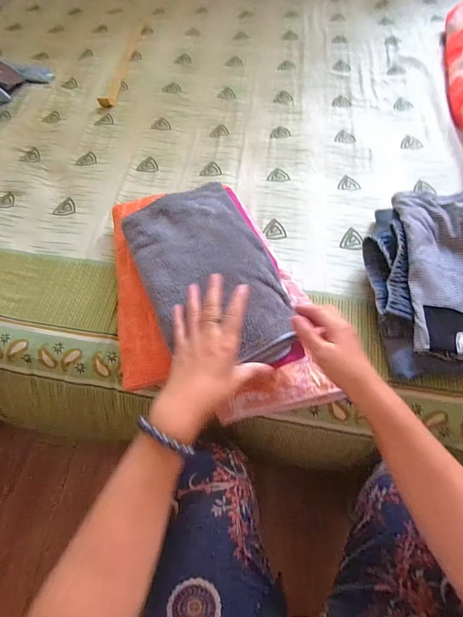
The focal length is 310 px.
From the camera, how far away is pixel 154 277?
18.02 inches

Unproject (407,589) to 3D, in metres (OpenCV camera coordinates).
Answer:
(0.204, 0.325, 0.360)

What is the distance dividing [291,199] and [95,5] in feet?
3.40

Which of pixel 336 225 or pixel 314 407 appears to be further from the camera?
pixel 336 225

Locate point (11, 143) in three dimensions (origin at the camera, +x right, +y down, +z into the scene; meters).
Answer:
(-0.524, -0.393, 0.743)

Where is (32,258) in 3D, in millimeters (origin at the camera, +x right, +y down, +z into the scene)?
(-378, -94, 593)

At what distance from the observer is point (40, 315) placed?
545mm

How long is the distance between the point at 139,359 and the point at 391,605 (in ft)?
1.43

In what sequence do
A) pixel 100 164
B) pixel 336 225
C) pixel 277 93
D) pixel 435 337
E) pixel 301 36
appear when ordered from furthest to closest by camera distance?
pixel 301 36 → pixel 277 93 → pixel 100 164 → pixel 336 225 → pixel 435 337

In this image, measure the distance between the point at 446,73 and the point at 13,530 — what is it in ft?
5.47

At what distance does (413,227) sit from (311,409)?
0.35 m

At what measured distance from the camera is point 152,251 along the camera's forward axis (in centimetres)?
48.2

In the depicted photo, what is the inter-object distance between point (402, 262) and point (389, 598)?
0.45 m

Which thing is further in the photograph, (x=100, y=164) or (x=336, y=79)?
(x=336, y=79)

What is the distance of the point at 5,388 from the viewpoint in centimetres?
55.0

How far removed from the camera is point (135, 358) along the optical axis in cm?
47.2

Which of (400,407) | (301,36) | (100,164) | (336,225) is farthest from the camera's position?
(301,36)

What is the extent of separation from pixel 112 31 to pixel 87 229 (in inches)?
30.69

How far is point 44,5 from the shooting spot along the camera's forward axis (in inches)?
40.68

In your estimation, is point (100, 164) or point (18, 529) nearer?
point (100, 164)

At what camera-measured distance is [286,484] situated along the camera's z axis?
87.7 cm

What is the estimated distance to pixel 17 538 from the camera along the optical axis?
0.84 meters

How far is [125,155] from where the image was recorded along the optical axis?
0.71 meters
